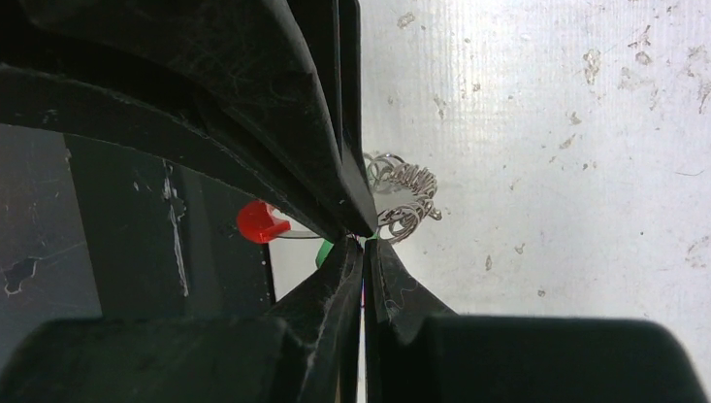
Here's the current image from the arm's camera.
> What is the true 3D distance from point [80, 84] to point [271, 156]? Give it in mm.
47 mm
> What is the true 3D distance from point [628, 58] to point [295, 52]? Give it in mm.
272 mm
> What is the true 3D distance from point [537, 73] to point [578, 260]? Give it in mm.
133 mm
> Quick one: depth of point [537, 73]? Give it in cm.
26.6 cm
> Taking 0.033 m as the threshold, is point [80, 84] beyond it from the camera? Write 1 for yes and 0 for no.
1
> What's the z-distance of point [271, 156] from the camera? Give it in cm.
10.6 cm
